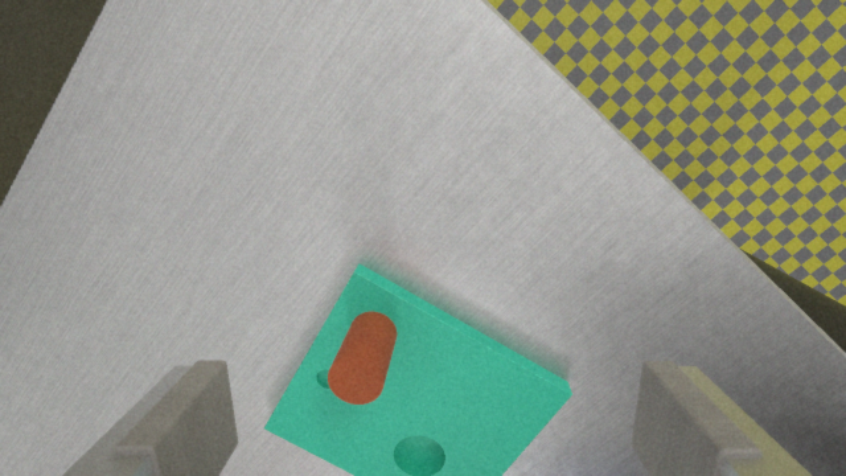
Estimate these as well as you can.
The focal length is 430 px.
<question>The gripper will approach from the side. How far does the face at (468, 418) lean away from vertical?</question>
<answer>about 90 degrees</answer>
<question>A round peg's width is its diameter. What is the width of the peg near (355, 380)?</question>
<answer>about 0.026 m</answer>
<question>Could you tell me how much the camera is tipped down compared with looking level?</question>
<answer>about 71 degrees</answer>
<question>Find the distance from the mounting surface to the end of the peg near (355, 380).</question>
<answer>about 0.042 m</answer>
